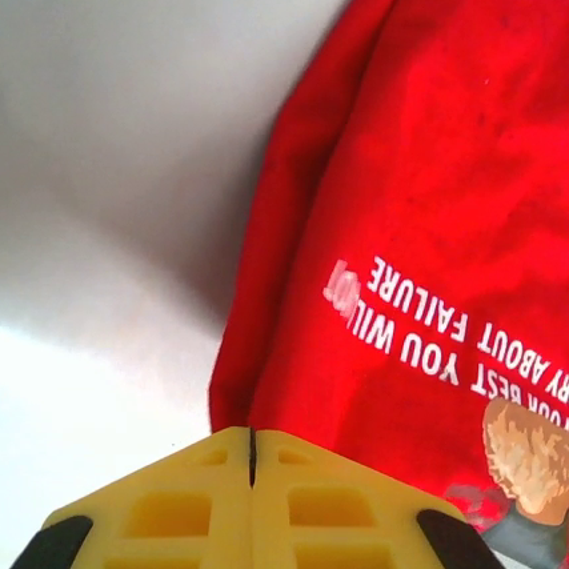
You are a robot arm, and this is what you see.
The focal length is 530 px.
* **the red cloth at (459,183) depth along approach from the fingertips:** 7.6 centimetres
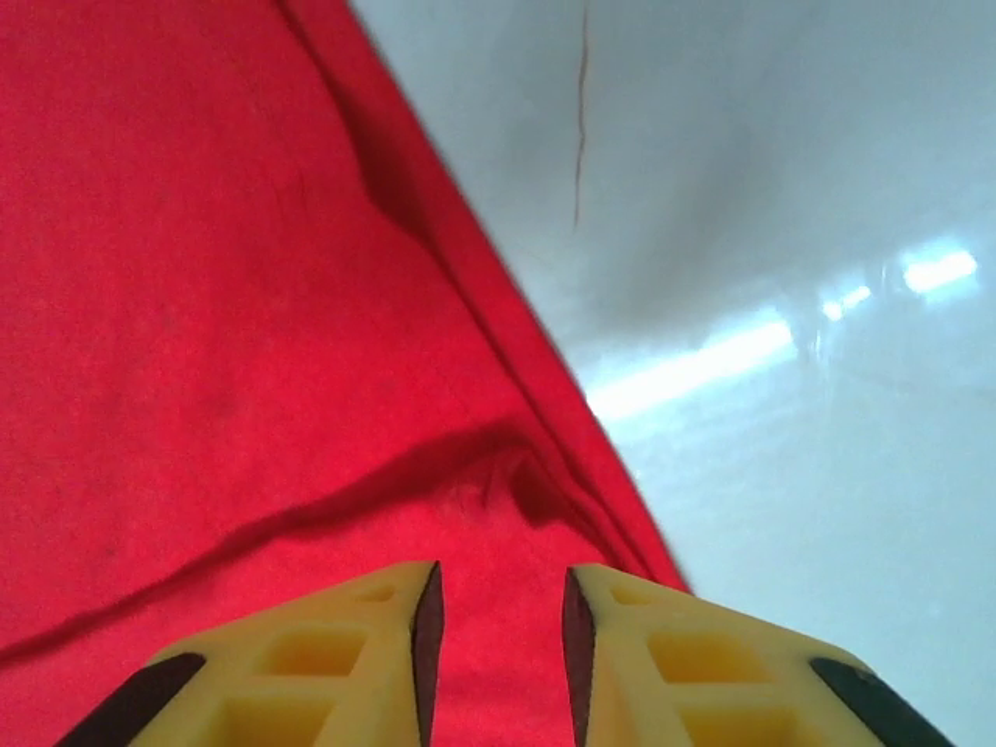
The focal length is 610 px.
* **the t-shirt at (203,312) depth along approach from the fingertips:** 5.4 centimetres
